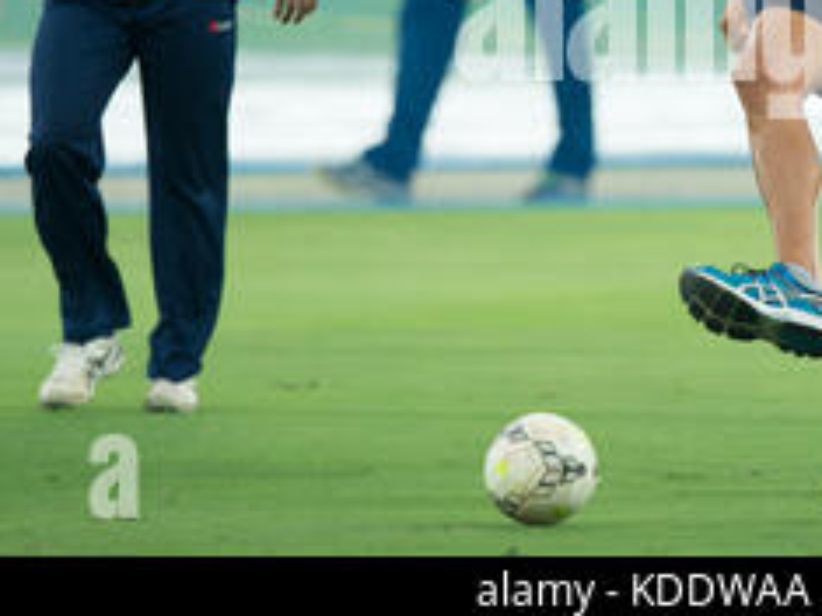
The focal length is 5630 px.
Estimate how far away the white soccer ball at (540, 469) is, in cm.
1171.1
